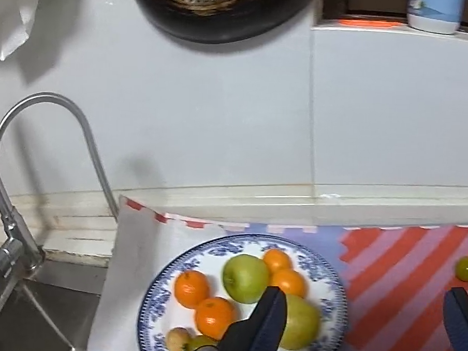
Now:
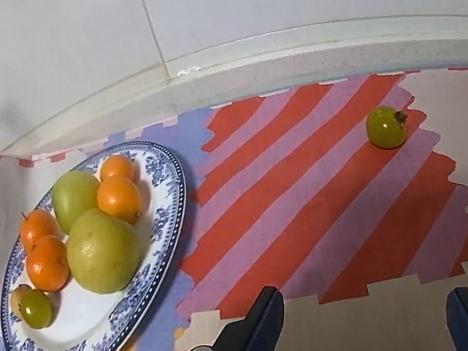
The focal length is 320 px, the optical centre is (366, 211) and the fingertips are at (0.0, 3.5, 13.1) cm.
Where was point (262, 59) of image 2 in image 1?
[388, 203]
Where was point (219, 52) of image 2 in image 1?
[358, 189]
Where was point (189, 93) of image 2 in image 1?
[329, 213]
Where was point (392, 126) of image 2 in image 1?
out of view
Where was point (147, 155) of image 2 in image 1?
[297, 253]
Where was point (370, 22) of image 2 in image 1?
[460, 189]
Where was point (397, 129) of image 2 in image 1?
out of view
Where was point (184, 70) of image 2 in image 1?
[327, 194]
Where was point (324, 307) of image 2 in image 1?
out of view
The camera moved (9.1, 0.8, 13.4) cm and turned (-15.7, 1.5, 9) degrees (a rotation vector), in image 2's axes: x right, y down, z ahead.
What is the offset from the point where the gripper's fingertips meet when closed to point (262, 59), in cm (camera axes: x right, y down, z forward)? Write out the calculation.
Same point in image 1: (388, 203)
Lens distortion: too large to triangulate
Depth by eye ≈ 22.9 cm
Right of the camera ≈ -8.4 cm
Down from the camera ≈ -12.4 cm
Offset = (right, down, depth) - fingertips = (-8.4, -12.4, 22.9) - (0.0, 3.5, 13.1) = (-8.4, -15.9, 9.8) cm
Between the fingers? no
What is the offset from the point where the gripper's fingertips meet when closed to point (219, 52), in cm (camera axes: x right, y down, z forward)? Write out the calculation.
Same point in image 1: (358, 189)
Lens distortion: too large to triangulate
Depth by eye ≈ 22.2 cm
Right of the camera ≈ -12.2 cm
Down from the camera ≈ -13.3 cm
Offset = (right, down, depth) - fingertips = (-12.2, -13.3, 22.2) - (0.0, 3.5, 13.1) = (-12.2, -16.8, 9.1) cm
Between the fingers? no
